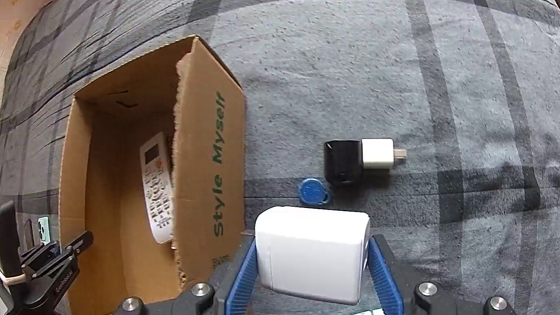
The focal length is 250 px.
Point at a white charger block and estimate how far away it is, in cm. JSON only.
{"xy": [311, 252], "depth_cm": 10.2}
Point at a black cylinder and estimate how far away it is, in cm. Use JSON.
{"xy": [343, 155], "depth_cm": 22.8}
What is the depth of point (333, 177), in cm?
23.2
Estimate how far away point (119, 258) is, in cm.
27.1
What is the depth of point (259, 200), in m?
0.26
